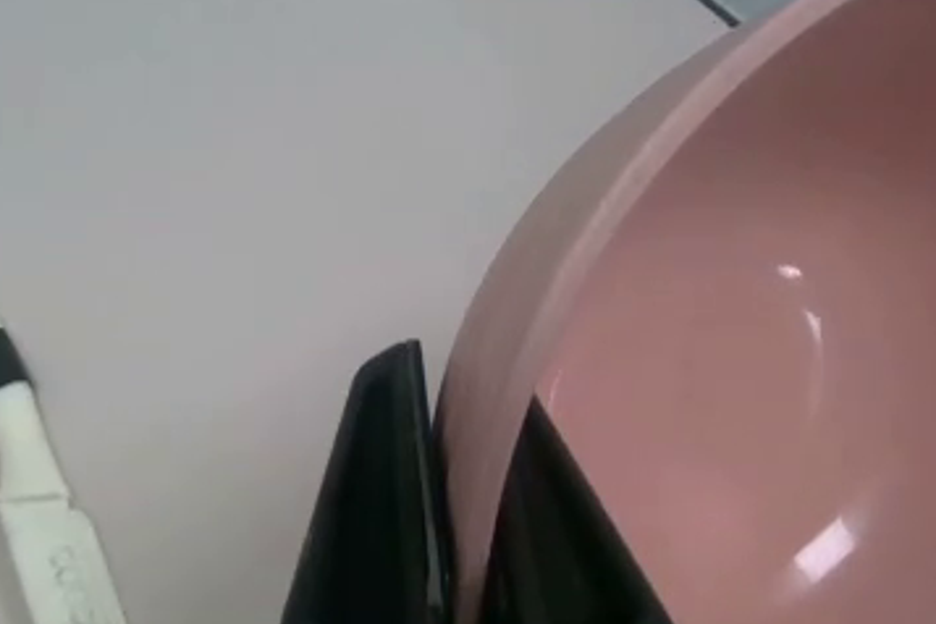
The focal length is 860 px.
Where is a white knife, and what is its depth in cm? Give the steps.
Location: (53, 583)
Edges: (11, 563), (95, 533)
Apparent span = √((95 − 11)² + (563 − 533)²) = 89 px
Real span ≈ 2.8 cm
Depth = focal length × real span ÷ apparent span = 860 × 2.8 ÷ 89 = 27.1 cm
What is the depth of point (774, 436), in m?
0.157
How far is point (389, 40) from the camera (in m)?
0.541
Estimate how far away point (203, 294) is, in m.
0.379
